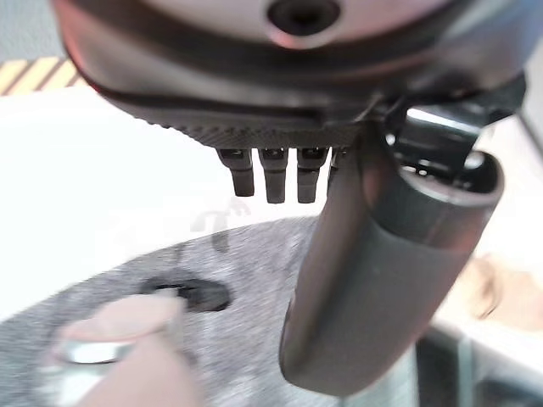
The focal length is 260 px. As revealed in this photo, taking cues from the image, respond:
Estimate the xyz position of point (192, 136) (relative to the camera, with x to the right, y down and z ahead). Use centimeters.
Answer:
(-2.8, -2.4, 8.0)

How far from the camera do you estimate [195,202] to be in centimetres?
61.9

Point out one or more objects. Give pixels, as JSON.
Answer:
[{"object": "cloth", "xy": [500, 292]}]

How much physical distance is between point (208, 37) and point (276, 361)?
684 mm

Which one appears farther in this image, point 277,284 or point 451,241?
point 277,284

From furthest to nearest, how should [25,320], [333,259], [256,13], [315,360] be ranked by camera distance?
[25,320], [315,360], [333,259], [256,13]

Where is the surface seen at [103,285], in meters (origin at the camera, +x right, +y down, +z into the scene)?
(-0.373, 0.148, 0.531)

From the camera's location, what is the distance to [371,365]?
83mm

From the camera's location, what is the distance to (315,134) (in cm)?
7.1

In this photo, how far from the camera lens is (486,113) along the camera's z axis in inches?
2.05

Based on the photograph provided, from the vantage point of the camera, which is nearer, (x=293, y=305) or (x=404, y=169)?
(x=404, y=169)

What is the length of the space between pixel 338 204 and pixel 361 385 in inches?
2.73

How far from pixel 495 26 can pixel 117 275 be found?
65.3 cm

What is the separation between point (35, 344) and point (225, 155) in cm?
62.1

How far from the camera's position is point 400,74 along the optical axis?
0.048 m

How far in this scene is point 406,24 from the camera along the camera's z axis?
4.1 centimetres

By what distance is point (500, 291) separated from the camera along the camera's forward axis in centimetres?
44.2

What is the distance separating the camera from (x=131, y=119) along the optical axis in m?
0.611
